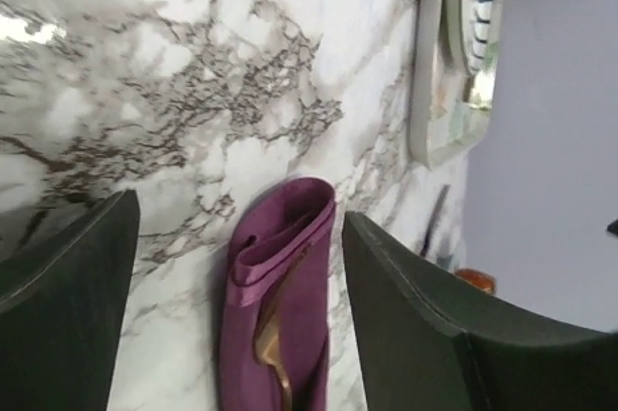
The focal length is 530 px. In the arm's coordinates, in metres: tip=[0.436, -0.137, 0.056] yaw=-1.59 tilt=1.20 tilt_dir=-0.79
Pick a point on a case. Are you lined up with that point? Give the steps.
Case: pixel (280, 367)
Spot straight below the gripper: (142, 208)
Error right in the picture ≈ 0.080 m
Error up in the picture ≈ -0.091 m
Picture right, in the arm's axes = (cos(yaw), sin(yaw)) = (cos(-1.59), sin(-1.59)) = (-0.019, -1.000)
Picture up, in the arm's axes = (-sin(yaw), cos(yaw)) = (1.000, -0.019)
Move = error right × picture right + error up × picture up = 0.080 × (-0.019, -1.000) + (-0.091) × (1.000, -0.019) = (-0.093, -0.078) m
New position = tip + move = (0.436, -0.137) + (-0.093, -0.078) = (0.343, -0.215) m
Length of the move = √((-0.093)² + (-0.078)²) = 0.121 m
Lined up (within 0.02 m)? 0.121 ≥ 0.02, so no
